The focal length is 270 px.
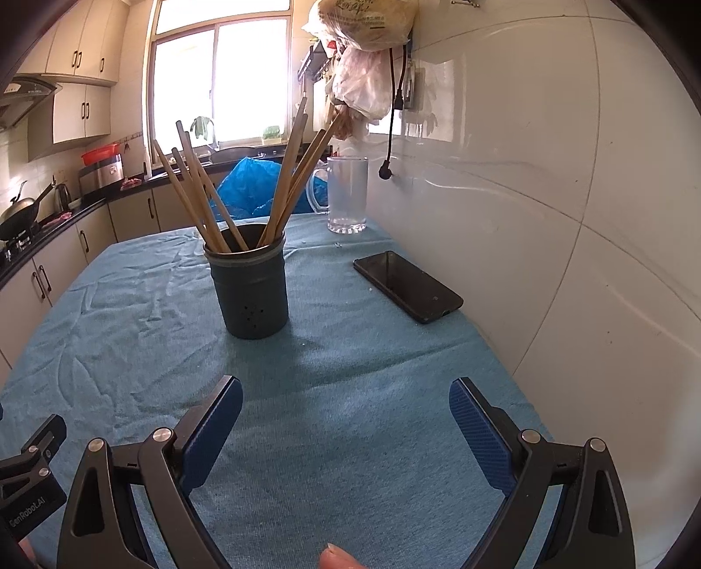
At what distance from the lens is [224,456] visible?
16.3cm

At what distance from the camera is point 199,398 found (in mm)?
204

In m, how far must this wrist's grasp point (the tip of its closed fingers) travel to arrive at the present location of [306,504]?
0.101

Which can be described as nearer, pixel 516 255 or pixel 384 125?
pixel 516 255

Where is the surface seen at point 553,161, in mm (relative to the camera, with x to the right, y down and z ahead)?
(266, -182, 231)

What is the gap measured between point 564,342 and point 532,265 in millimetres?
118

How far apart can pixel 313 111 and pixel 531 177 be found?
1709 millimetres

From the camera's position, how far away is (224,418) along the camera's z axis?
0.090 m

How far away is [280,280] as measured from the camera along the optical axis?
0.261m

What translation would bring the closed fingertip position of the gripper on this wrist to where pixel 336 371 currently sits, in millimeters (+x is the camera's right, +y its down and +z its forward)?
(-9, 26, 111)

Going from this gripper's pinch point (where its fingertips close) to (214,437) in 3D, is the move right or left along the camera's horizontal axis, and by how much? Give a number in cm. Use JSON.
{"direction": "left", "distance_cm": 4.8}

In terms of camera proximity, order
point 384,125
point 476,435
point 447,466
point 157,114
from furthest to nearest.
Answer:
point 157,114
point 384,125
point 447,466
point 476,435

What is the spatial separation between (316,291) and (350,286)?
1.84 inches

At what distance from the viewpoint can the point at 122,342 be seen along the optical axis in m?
0.247

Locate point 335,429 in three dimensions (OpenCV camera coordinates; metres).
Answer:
(-0.007, 0.097, 0.192)

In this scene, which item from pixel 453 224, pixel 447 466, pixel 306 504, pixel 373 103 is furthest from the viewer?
pixel 373 103

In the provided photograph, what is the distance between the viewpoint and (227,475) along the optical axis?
0.494ft

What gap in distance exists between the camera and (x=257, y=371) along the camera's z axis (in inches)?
9.29

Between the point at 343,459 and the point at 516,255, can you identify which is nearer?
the point at 343,459

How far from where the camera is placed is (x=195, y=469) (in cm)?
6.2

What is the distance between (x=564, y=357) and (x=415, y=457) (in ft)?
0.857

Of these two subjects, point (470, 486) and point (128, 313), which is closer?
point (470, 486)

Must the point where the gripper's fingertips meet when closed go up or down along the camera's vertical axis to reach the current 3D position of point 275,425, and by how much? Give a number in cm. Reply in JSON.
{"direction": "down", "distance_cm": 5.9}

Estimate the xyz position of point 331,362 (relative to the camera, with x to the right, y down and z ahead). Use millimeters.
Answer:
(-13, 56, 250)

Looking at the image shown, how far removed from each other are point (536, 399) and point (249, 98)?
2288mm

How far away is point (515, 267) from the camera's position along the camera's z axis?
0.346m

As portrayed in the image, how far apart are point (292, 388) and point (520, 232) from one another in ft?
1.190
